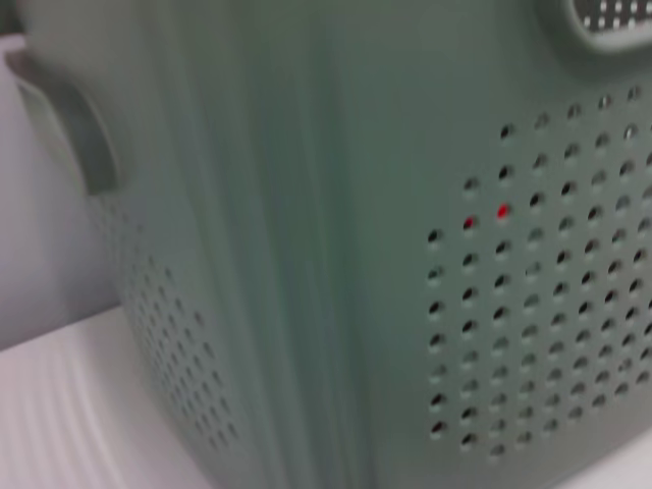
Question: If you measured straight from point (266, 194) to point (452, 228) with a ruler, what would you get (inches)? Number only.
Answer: 1.8

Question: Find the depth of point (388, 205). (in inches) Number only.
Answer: 5.3

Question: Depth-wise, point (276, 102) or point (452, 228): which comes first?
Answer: point (276, 102)

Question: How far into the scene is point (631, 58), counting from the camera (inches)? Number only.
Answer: 5.7

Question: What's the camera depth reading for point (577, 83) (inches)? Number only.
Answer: 5.6

